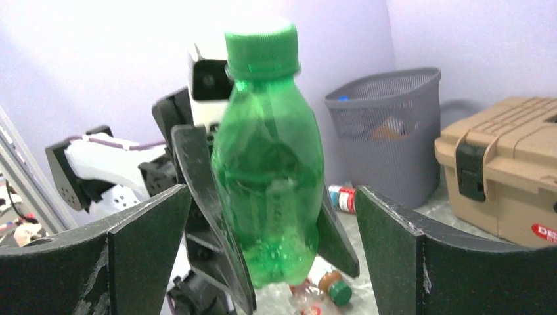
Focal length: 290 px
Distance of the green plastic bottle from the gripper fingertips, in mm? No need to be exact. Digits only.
26
